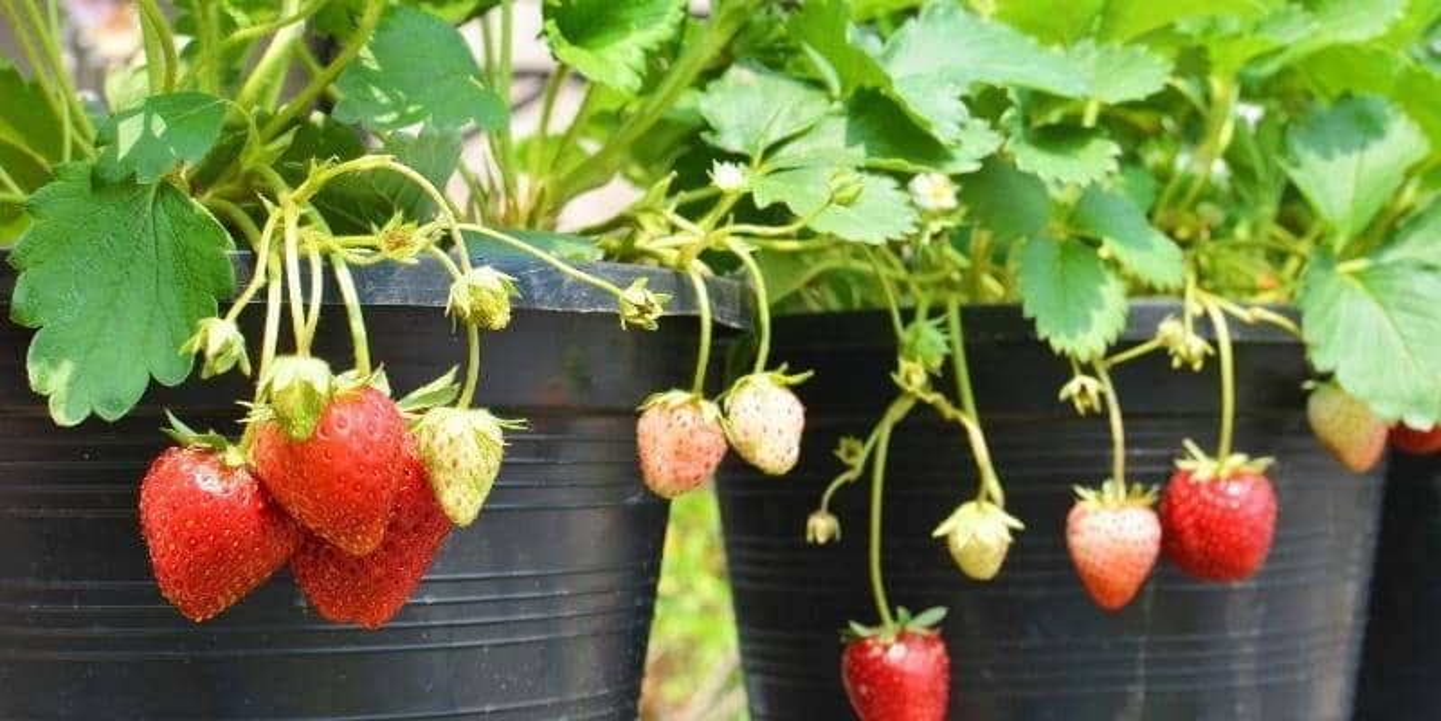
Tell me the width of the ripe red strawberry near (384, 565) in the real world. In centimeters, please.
The ripe red strawberry near (384, 565): about 3 cm.
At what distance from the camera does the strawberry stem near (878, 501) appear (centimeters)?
The camera is 83 cm from the strawberry stem near (878, 501).
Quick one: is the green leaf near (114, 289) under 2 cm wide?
no
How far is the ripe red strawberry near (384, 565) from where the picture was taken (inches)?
Estimated at 25 in.
